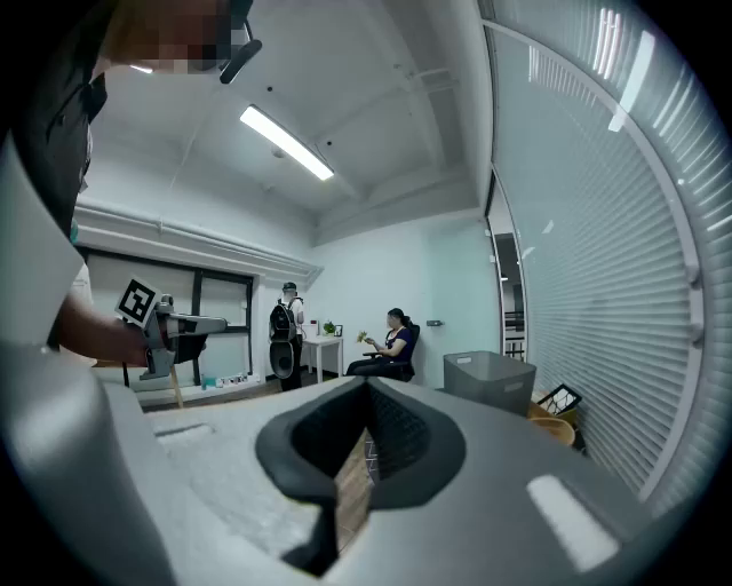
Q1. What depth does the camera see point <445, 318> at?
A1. ~2.153 m

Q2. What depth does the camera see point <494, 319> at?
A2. ~1.828 m

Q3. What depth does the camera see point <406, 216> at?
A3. ~2.621 m

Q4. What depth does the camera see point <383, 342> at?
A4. ~2.602 m

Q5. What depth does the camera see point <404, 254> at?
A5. ~2.526 m

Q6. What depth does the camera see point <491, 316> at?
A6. ~1.852 m

